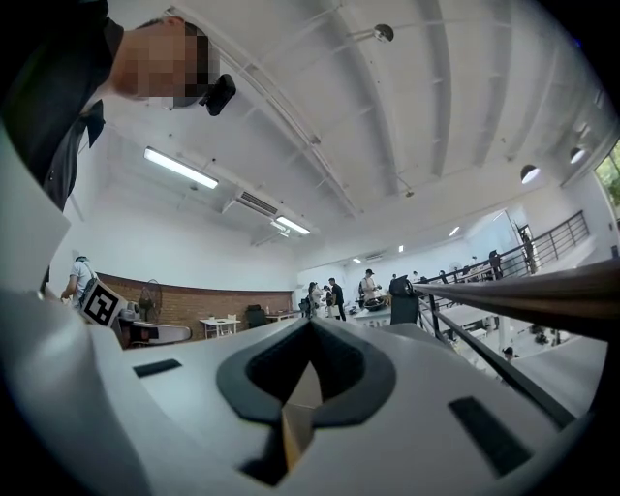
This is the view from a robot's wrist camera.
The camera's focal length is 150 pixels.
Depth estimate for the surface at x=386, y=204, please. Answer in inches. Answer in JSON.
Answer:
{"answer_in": 155.8}
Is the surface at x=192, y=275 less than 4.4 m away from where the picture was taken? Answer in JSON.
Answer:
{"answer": true}
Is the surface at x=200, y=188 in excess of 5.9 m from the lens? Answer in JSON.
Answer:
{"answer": false}
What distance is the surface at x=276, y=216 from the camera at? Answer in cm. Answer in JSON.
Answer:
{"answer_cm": 307.6}
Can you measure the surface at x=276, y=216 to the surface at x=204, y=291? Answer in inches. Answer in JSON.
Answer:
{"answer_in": 91.2}
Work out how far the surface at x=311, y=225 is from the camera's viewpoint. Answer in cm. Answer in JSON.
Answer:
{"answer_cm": 462.2}
